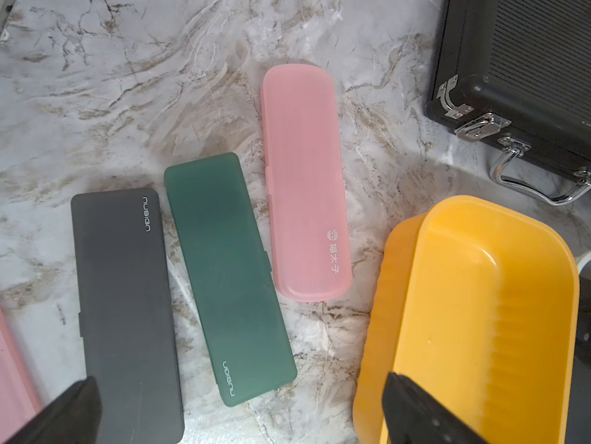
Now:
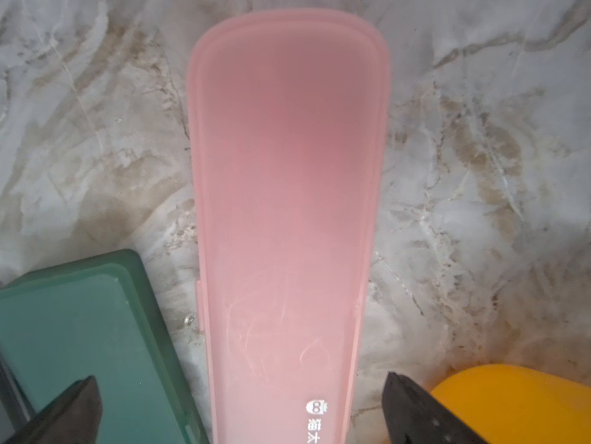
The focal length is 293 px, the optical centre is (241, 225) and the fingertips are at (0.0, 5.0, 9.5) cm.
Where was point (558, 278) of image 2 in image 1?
[420, 177]
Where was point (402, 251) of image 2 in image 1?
[352, 163]
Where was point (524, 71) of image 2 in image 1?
[376, 95]
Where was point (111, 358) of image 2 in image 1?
[228, 204]
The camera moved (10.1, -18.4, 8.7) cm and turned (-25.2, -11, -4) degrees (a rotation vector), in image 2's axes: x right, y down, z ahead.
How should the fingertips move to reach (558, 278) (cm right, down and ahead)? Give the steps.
Same point in image 1: (420, 177)
Lens distortion: small
Corrected for the turn = (420, 177) rotated by (25.2, 11, 4) degrees = (571, 20)
Parallax in y = 20 - 278 = -258 px
Pixels from centre = 20 - 225 = -205 px
Depth = (focal length · move down - pixels from centre · move ahead) / parallax = (293 · (-18.4) - (-205) · 8.7) / (-258) = (-5391.2 - (-1783.5)) / (-258) = -3607.7 / (-258) = 14.0 cm
Right of the camera ≈ 15.2 cm
Down from the camera ≈ 2.3 cm
Offset = (right, down, depth) - fingertips = (15.2, 2.3, 14.0) - (0.0, 5.0, 9.5) = (15.2, -2.7, 4.5) cm
Between the fingers? no
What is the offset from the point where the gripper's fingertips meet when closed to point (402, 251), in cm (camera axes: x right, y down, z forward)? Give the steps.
Same point in image 1: (352, 163)
Lens distortion: small
Corrected for the turn = (352, 163) rotated by (25.2, 11, 4) degrees = (472, -2)
Parallax in y = -2 - 251 = -253 px
Pixels from centre = -2 - 225 = -227 px
Depth = (focal length · move down - pixels from centre · move ahead) / parallax = (293 · (-18.4) - (-227) · 8.7) / (-253) = (-5391.2 - (-1974.9)) / (-253) = -3416.3 / (-253) = 13.5 cm
Right of the camera = (x - centre x) · depth / focal length = (402 - 241) · 13.5 / 293 = 7.4 cm
Down from the camera = (y - centre y) · depth / focal length = (251 - 225) · 13.5 / 293 = 1.2 cm
Offset = (right, down, depth) - fingertips = (7.4, 1.2, 13.5) - (0.0, 5.0, 9.5) = (7.4, -3.8, 4.0) cm
Between the fingers? no
